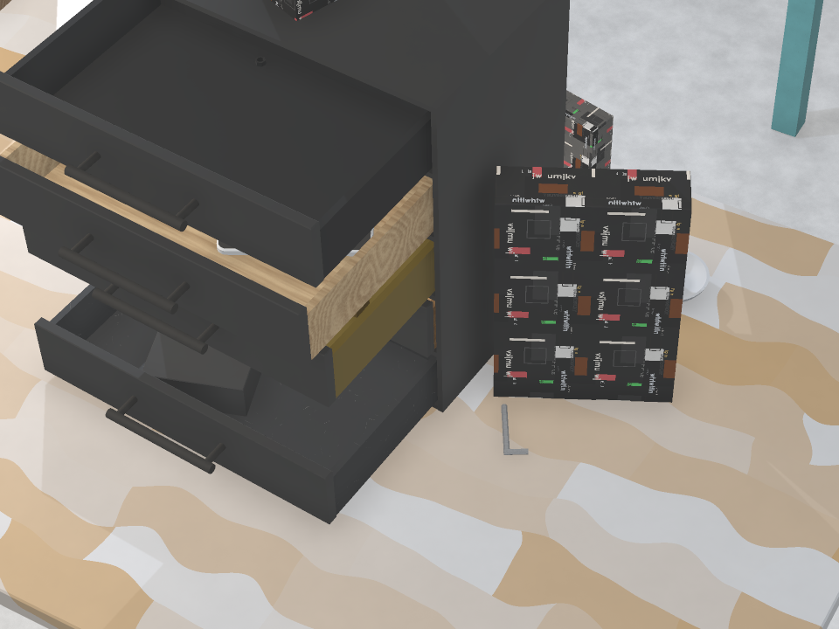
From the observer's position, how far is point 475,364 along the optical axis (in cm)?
222.4

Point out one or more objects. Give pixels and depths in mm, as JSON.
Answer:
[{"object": "box", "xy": [589, 281], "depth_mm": 2076}]

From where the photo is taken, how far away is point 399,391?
2.210 meters

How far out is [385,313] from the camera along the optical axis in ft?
6.578

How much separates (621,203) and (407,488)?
37.6 centimetres

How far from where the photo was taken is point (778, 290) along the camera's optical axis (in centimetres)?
231.1

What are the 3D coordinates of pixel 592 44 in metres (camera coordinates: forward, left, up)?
(4.044, -0.337, 0.525)

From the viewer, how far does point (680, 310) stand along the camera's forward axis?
82.60 inches

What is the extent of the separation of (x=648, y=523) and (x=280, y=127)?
1.780ft

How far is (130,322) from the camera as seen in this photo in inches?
90.02

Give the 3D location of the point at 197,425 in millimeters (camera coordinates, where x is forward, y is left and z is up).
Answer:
(2122, 226, -113)

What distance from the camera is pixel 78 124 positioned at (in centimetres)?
191.1

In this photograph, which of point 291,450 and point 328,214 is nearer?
point 328,214

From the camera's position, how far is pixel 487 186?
205.7 cm

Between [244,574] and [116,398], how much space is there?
0.255 metres

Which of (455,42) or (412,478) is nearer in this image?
(455,42)

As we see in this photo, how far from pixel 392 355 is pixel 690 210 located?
407 millimetres

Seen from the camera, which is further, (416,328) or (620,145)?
(620,145)
